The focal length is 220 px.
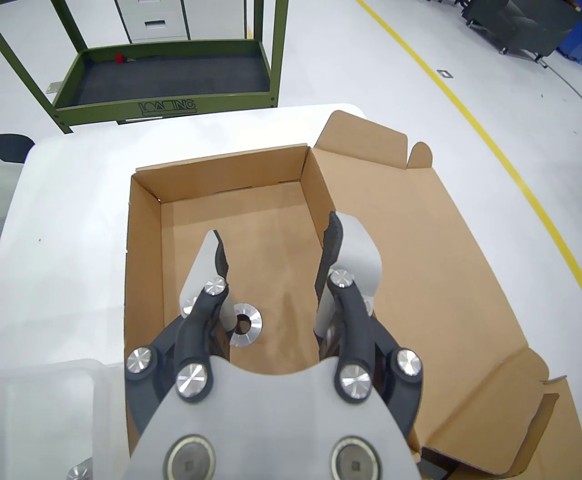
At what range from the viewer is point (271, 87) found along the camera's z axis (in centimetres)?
63.2

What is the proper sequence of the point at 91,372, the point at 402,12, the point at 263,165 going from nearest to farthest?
the point at 91,372 < the point at 263,165 < the point at 402,12

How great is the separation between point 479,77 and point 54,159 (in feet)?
9.266

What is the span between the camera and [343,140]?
0.950 ft

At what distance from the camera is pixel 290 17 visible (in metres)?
1.825

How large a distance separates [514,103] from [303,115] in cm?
246.0

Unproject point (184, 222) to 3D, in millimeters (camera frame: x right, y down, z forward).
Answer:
(-134, -12, 291)

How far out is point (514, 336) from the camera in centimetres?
27.2

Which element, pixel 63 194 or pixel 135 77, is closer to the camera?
pixel 63 194

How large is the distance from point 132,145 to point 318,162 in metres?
0.306

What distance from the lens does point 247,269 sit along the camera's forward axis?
0.270 metres

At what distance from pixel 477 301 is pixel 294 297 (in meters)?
0.246

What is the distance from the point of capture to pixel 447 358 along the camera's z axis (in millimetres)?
204

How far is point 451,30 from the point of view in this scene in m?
2.168

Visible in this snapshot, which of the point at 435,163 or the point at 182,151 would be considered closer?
the point at 182,151

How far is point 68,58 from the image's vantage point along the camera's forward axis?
4.655 ft

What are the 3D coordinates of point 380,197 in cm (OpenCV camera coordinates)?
(12.7, -4.7, 28.7)

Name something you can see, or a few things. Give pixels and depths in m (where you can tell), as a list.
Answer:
- metal ring (246,322)
- open cardboard box (217,176): 0.284 m
